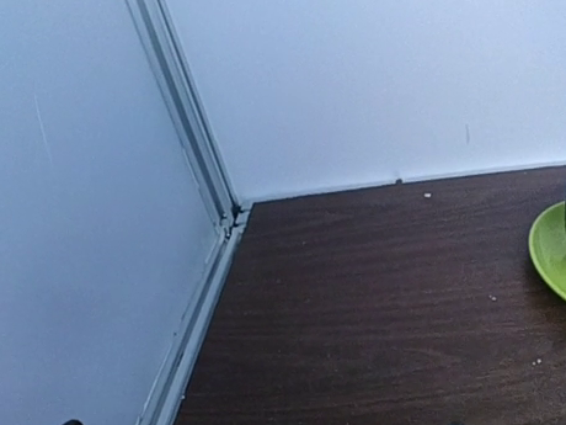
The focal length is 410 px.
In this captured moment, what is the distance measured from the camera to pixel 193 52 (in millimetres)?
449

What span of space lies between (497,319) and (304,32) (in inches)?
13.16

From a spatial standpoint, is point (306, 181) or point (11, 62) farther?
point (306, 181)

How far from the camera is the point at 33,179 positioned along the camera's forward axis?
0.24 metres

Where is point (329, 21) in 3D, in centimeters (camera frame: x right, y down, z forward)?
(5.0, -20.1, 40.6)

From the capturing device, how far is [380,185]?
0.49 m

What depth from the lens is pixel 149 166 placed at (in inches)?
15.39

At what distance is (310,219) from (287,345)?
0.17 meters

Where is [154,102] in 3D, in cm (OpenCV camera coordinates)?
(-13.5, -11.7, 41.5)

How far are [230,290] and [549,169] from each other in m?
0.37

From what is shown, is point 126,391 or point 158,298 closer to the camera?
point 126,391

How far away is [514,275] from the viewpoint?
298 mm

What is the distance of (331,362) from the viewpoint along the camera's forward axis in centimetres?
27.9

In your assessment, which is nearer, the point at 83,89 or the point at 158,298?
the point at 83,89

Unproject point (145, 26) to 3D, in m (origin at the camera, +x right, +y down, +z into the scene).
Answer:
(-0.148, -0.207, 0.410)

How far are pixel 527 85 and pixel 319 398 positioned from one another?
39.2 cm

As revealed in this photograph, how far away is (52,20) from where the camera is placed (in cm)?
27.0

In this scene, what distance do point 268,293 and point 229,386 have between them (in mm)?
98

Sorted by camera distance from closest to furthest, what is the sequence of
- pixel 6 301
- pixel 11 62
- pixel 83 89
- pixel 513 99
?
pixel 6 301 < pixel 11 62 < pixel 83 89 < pixel 513 99

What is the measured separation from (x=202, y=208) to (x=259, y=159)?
0.09 metres

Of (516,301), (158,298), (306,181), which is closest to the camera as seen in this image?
(516,301)

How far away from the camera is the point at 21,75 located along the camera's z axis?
9.29 inches

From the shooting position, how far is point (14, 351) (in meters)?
0.20
